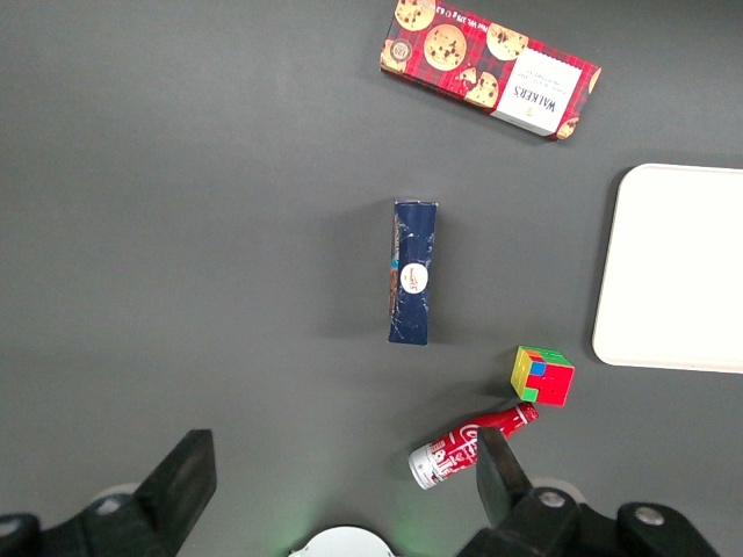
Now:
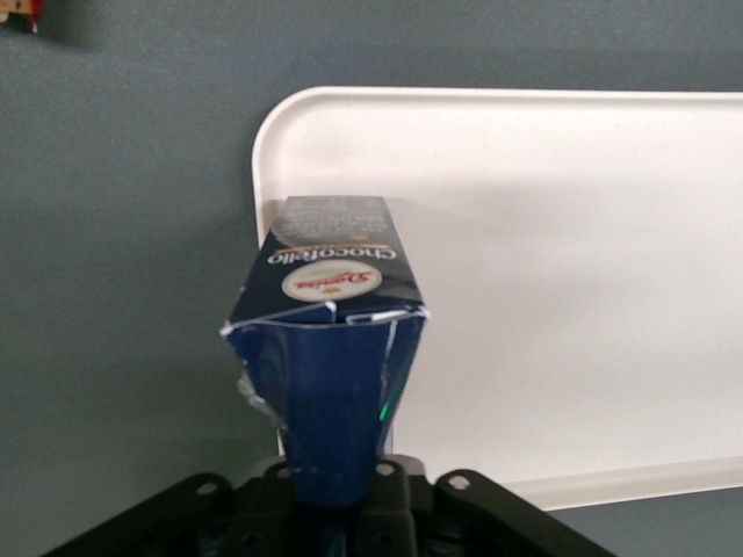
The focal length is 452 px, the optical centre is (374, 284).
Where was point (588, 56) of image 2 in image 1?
out of view
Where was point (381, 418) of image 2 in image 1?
on the gripper
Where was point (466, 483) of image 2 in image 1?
on the gripper
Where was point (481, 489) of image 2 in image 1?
on the gripper
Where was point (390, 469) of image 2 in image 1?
on the gripper
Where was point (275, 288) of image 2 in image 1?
on the gripper
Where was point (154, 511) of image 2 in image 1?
on the gripper
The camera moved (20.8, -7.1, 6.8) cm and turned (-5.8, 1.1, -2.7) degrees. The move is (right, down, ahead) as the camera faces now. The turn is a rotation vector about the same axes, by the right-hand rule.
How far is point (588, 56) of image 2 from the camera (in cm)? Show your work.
Match in image 1: out of view, so can't triangulate
Depth by eye ≈ 20.2 cm
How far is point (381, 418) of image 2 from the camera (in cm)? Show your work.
Match in image 1: it moves with the camera, so can't triangulate
Depth by eye ≈ 9.9 cm
